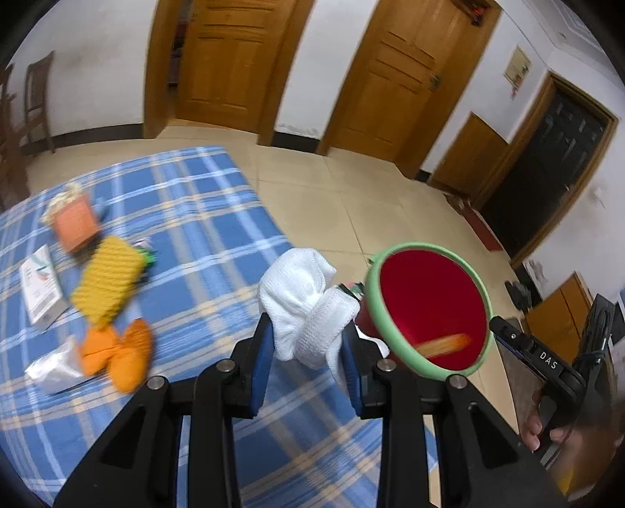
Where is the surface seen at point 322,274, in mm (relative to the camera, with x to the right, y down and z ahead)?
(6, 8, 120)

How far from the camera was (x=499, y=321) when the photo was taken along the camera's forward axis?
19.5cm

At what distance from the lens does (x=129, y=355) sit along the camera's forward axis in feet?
0.41

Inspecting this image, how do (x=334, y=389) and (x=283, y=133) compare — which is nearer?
(x=334, y=389)

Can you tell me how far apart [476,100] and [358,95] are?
1.08m

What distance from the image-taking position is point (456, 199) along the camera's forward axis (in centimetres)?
210.0

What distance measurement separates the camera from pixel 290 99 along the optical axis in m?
1.35

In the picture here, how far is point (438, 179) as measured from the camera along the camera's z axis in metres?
2.08

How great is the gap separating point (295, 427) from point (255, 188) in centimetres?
124.0

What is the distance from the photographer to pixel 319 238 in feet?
3.73

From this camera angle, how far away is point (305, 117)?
58.32 inches

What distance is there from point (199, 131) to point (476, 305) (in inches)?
76.28

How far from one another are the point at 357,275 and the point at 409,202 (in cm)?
101.1

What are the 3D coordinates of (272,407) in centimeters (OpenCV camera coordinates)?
(-2.9, 11.5, 15.9)

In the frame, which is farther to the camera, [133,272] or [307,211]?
[307,211]

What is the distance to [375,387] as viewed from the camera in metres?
0.07

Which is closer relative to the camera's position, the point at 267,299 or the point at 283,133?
the point at 267,299

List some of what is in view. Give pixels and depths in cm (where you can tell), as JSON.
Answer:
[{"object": "white carton", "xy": [39, 289]}, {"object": "bin", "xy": [414, 246], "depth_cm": 39.3}, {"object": "blue checked table", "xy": [203, 203], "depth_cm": 27.5}, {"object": "snack packet", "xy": [441, 346]}, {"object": "orange box", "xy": [76, 223]}]
